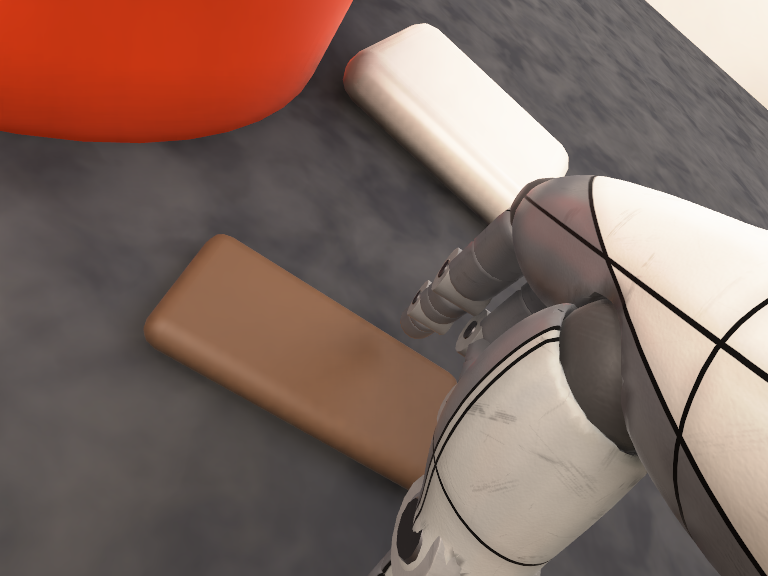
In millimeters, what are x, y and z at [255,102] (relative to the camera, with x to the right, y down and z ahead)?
(-65, -94, 280)

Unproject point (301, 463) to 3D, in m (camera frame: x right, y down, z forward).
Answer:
(-0.031, 0.066, 0.209)

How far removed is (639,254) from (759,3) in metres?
1.569

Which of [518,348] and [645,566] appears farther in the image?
[645,566]

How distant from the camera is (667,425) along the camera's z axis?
66 mm

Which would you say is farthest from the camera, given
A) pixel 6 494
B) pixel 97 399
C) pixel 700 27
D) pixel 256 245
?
pixel 700 27

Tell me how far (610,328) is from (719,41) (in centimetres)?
158.6

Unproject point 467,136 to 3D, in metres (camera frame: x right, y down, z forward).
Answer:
(0.051, -0.093, 0.340)

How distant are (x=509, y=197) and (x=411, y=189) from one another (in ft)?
0.197

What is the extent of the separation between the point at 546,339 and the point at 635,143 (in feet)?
1.962

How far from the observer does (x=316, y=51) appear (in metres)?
0.298

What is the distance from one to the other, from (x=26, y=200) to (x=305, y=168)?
0.133 meters

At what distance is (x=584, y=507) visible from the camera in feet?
0.282

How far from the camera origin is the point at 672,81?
0.845 m

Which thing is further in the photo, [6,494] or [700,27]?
[700,27]

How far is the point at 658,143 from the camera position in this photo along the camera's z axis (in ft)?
2.120

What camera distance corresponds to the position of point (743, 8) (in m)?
1.273

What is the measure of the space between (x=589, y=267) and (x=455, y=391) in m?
0.032

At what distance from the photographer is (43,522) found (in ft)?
0.522

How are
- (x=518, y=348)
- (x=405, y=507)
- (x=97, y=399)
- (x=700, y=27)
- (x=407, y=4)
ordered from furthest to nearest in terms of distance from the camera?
(x=700, y=27) → (x=407, y=4) → (x=97, y=399) → (x=405, y=507) → (x=518, y=348)

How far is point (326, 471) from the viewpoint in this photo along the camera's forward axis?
213mm

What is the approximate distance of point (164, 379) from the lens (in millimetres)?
199

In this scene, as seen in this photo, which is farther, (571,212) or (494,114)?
(494,114)
